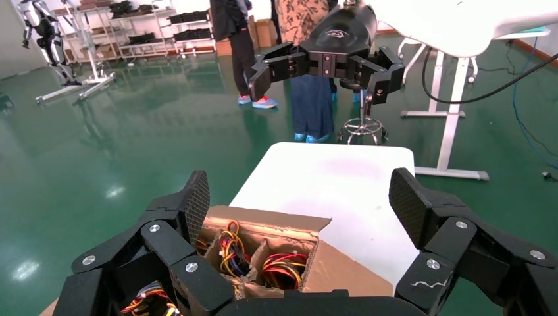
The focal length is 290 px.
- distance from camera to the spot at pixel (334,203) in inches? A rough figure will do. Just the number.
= 30
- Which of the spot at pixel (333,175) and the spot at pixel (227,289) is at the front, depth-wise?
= spot at pixel (227,289)
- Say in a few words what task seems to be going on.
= Handling bundled wires in a box
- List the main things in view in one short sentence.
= There are black gripper fingers, an open cardboard box of colored wires, a white table, another black robotic gripper, people standing, and shelves on a green floor.
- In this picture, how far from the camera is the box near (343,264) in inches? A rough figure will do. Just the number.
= 15
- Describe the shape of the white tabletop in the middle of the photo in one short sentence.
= It is a flat rectangle with rounded corners.
